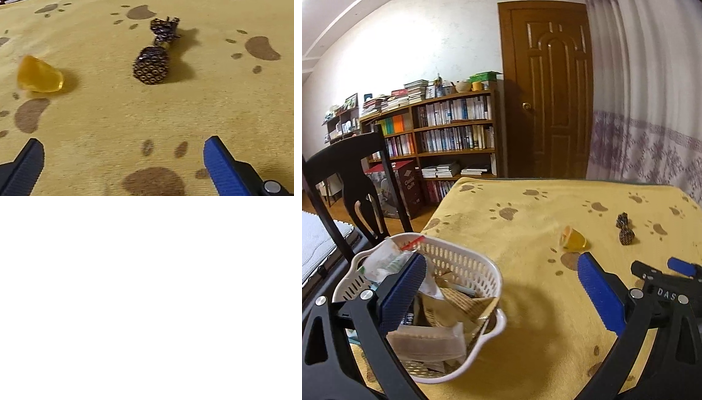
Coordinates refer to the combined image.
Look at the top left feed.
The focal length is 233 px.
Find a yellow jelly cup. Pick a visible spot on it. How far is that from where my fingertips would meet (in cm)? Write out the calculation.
Where the fingertips would meet: pixel (125, 140), depth ≈ 12.9 cm
Yellow jelly cup: pixel (39, 77), depth ≈ 21.9 cm
Forward = object depth - fingertip depth = 21.9 - 12.9 = 9.0 cm
Right of the fingertips ≈ -8.4 cm
Down from the fingertips ≈ -3.5 cm
Total distance = sqrt(forward^2 + right^2 + down^2) = sqrt(9.0^2 + (-8.4)^2 + (-3.5)^2) = 12.8 cm
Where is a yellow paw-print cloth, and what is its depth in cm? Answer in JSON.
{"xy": [276, 129], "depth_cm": 14.9}
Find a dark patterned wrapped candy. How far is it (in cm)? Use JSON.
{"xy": [157, 54], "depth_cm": 20.6}
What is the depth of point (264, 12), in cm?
26.4
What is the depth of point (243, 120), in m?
0.16
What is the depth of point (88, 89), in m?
0.22
